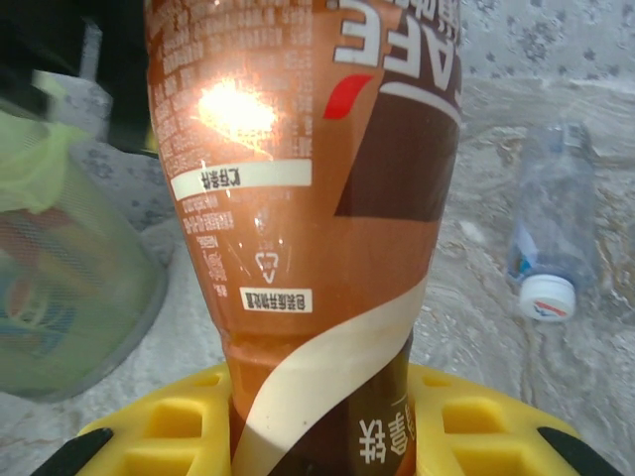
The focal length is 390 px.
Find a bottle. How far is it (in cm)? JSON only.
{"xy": [552, 262], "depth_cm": 27.2}
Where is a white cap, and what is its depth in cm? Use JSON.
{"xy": [548, 297], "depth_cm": 24.4}
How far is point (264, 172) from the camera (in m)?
0.052
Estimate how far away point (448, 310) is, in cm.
31.0
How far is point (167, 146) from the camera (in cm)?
6.1
